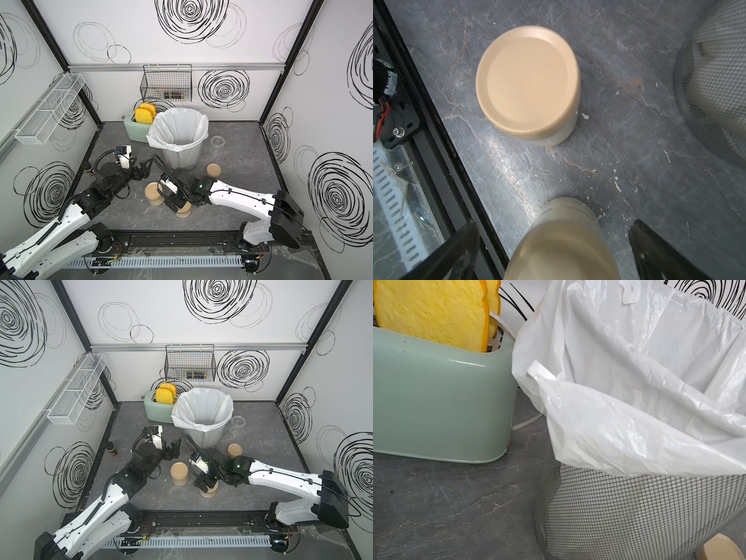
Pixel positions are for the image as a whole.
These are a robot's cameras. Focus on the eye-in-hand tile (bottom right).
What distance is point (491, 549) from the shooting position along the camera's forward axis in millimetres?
342

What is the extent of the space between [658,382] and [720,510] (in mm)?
121

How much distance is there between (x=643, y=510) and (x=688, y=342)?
235 millimetres

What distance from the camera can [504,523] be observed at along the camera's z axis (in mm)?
369

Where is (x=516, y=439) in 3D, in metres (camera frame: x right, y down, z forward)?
(-0.071, 0.033, 0.487)

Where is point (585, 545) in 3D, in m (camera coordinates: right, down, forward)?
(0.028, 0.123, 0.274)

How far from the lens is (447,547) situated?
1.096 feet

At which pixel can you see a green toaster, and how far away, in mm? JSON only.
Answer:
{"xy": [403, 395], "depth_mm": 339}

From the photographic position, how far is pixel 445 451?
389 millimetres

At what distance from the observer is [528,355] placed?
0.211m

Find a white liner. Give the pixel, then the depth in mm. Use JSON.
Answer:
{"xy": [681, 395], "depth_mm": 139}

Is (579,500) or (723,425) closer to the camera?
(723,425)

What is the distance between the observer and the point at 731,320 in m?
0.319

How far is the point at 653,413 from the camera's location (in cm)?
15.0

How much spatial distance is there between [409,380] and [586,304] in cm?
23.1

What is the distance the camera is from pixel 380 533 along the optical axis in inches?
13.03

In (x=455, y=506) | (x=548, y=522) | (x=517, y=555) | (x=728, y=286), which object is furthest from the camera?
(x=728, y=286)

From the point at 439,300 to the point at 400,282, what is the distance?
3.6 cm
